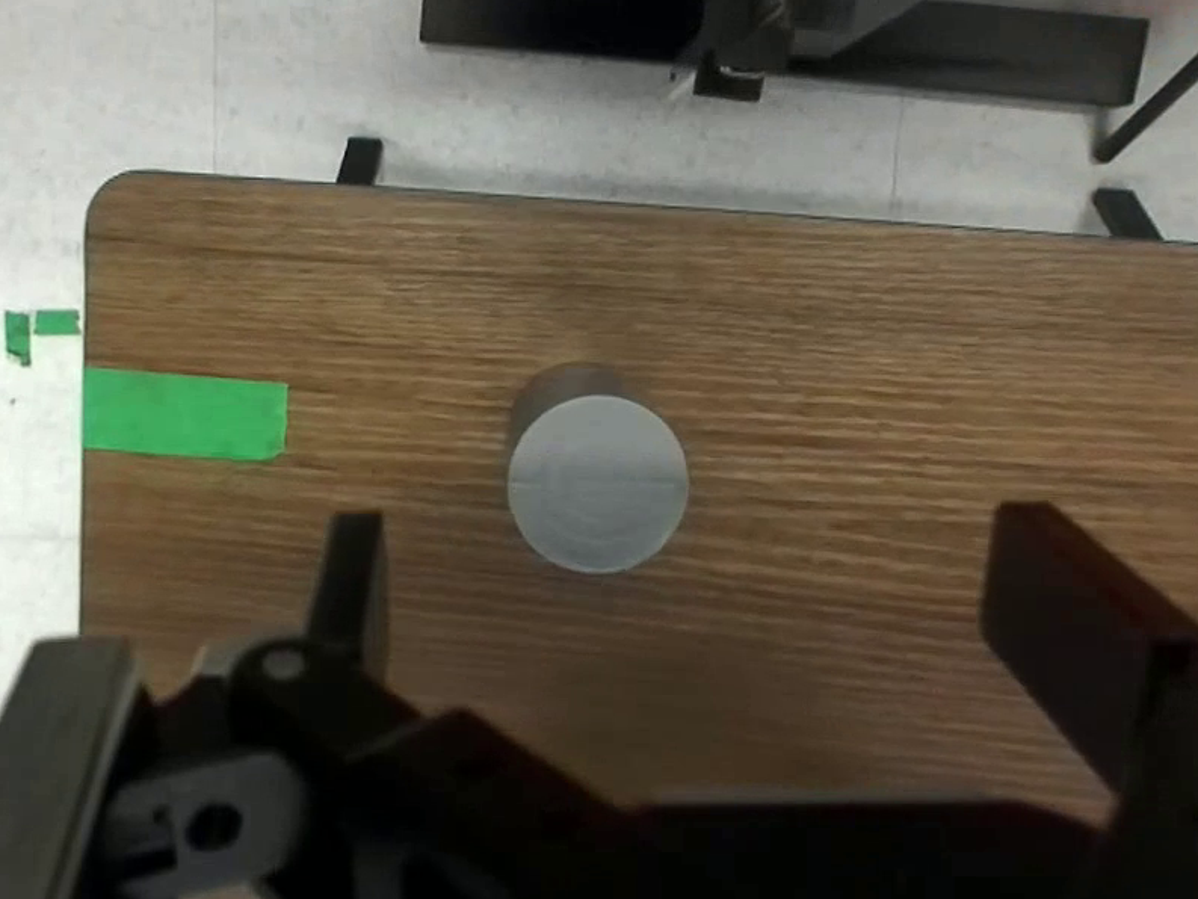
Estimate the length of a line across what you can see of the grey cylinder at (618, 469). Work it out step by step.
Actual span ≈ 4.2 cm
Edges: (508, 469), (686, 469)
Apparent span = 686 - 508 = 178 px
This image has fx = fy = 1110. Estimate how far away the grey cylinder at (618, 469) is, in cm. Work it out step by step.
Depth = focal length * actual span / apparent span = 1110 * 4.2 / 178 = 26.2 cm
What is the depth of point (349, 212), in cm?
31.9
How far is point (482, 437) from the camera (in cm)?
33.3
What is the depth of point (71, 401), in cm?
103.3
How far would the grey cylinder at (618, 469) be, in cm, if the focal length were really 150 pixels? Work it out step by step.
Depth = focal length * actual span / apparent span = 150 * 4.2 / 178 = 3.5 cm
